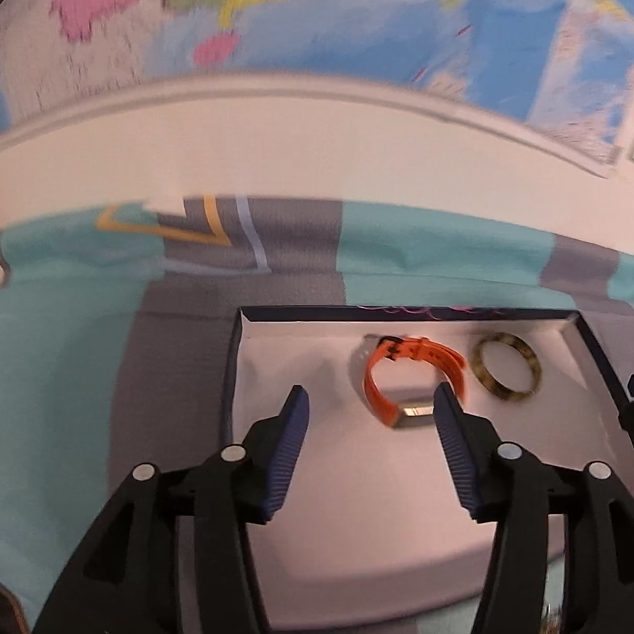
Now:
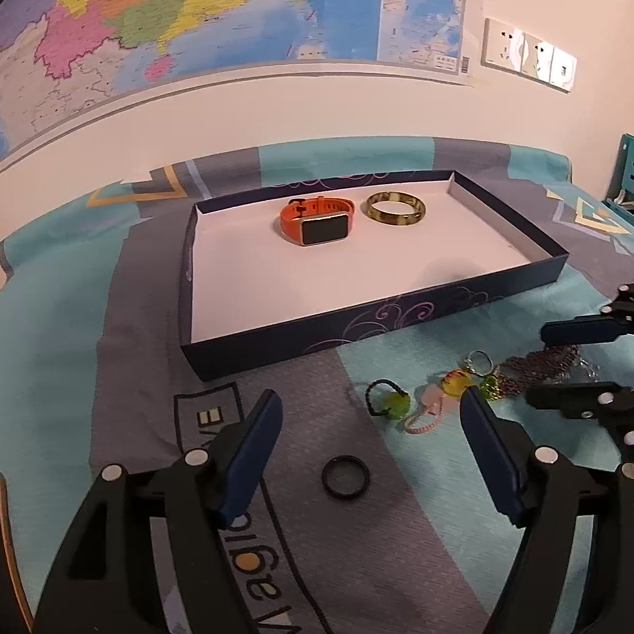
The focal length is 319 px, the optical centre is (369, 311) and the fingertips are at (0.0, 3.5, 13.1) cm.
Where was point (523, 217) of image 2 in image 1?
[627, 398]
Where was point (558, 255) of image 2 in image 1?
out of view
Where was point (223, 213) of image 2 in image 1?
[280, 326]
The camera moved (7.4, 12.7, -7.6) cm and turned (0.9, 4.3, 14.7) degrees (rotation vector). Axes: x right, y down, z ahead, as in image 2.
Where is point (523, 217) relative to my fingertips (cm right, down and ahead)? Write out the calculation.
Same point in image 1: (627, 398)
Lens distortion: too large to triangulate
Depth ≈ 28.1 cm
Right of the camera ≈ 15.2 cm
Down from the camera ≈ -9.3 cm
From the fingertips = (right, down, depth) − fingertips = (15.2, -9.3, 28.1) − (0.0, 3.5, 13.1) = (15.2, -12.8, 15.0) cm
Would the fingertips close on that exact spot? no
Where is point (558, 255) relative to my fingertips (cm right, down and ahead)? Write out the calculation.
Same point in image 1: out of view, so can't triangulate
Depth ≈ 24.9 cm
Right of the camera ≈ 17.0 cm
Down from the camera ≈ -5.0 cm
From the fingertips = (right, down, depth) − fingertips = (17.0, -5.0, 24.9) − (0.0, 3.5, 13.1) = (17.0, -8.5, 11.8) cm
Would the fingertips close on that exact spot? no
